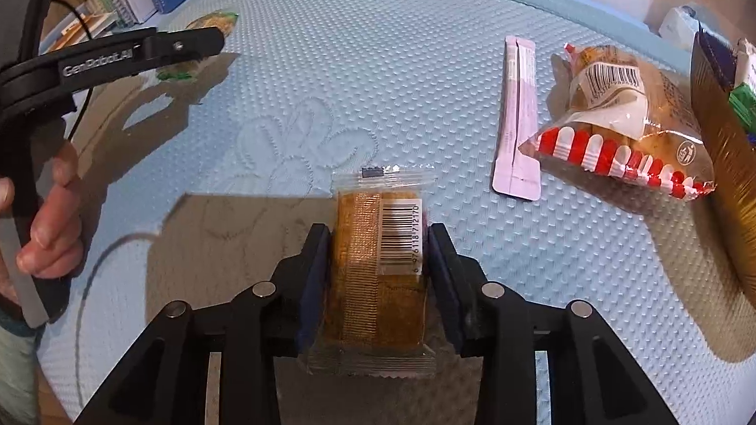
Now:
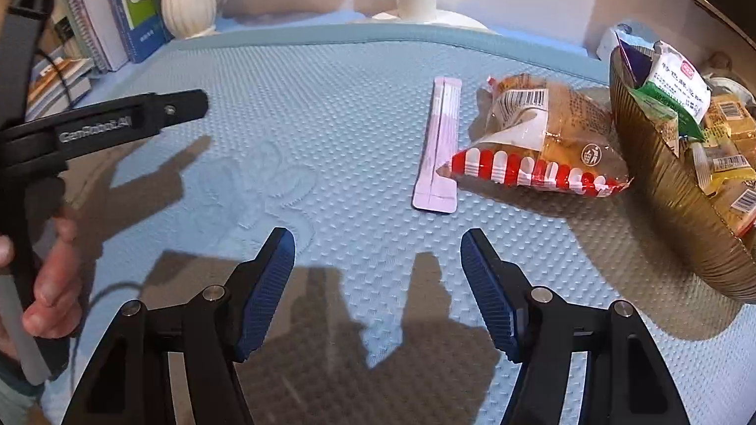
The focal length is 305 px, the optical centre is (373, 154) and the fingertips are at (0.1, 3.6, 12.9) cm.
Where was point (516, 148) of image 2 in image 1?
[614, 134]
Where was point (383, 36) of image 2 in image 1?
out of view
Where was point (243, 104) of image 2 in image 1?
[285, 54]
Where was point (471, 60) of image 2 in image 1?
[544, 21]
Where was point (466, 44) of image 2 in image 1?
[537, 3]
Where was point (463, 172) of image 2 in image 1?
[552, 153]
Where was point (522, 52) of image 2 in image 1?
[595, 20]
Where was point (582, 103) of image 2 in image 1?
[674, 90]
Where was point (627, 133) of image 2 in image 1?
[713, 134]
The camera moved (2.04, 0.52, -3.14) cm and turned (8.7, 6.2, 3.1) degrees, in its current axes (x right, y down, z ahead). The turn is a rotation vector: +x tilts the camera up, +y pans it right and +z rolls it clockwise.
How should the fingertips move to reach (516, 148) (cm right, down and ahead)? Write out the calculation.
Match in image 1: (614, 134)
Lens distortion: too large to triangulate
Depth ≈ 14.7 cm
Right of the camera ≈ 7.5 cm
Down from the camera ≈ -0.3 cm
From the fingertips = (right, down, depth) - fingertips = (7.5, -0.3, 14.7) - (0.1, 3.6, 12.9) = (7.4, -3.9, 1.8) cm
Would the fingertips close on that exact spot? no
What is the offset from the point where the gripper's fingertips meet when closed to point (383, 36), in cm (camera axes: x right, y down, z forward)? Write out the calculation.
Match in image 1: out of view, so can't triangulate
Depth ≈ 30.1 cm
Right of the camera ≈ 1.1 cm
Down from the camera ≈ -12.2 cm
From the fingertips = (right, down, depth) - fingertips = (1.1, -12.2, 30.1) - (0.1, 3.6, 12.9) = (1.0, -15.8, 17.2) cm
Would the fingertips close on that exact spot? no
